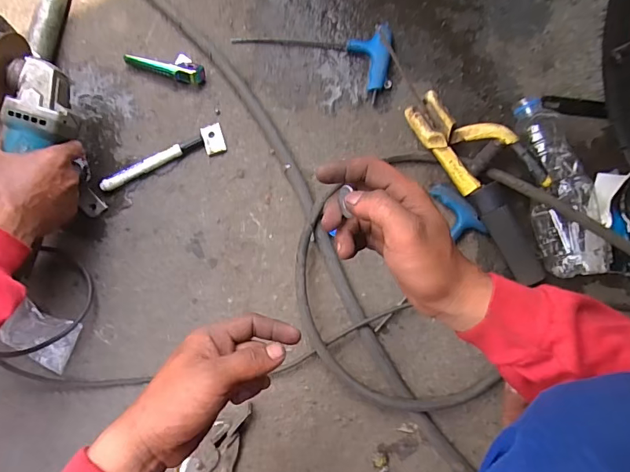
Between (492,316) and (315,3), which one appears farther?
(315,3)

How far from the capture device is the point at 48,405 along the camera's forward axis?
0.533 m

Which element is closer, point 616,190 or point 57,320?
point 616,190

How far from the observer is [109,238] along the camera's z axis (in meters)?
0.549

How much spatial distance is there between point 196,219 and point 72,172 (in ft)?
0.475

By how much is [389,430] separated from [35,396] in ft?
1.437

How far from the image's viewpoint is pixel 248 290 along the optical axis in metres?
0.538

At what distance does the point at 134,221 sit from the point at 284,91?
25.3cm

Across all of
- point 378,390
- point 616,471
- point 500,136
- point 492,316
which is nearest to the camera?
point 616,471

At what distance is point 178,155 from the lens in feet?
1.758

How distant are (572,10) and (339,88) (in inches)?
11.68

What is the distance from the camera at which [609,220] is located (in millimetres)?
481

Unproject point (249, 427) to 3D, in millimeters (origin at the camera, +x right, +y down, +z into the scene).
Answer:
(-80, 233, 522)

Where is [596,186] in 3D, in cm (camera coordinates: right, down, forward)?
(31.6, -5.6, 48.2)

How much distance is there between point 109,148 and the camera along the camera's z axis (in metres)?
0.553

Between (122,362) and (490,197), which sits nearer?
(490,197)

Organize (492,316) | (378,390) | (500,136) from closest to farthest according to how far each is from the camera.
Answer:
(492,316) → (500,136) → (378,390)

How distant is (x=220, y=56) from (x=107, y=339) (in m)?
0.383

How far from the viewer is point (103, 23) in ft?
1.832

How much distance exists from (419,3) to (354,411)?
0.508 metres

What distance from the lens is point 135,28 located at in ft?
1.827

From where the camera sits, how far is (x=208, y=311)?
21.14 inches

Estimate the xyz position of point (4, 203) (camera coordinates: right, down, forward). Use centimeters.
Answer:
(-29.9, -3.2, 41.4)
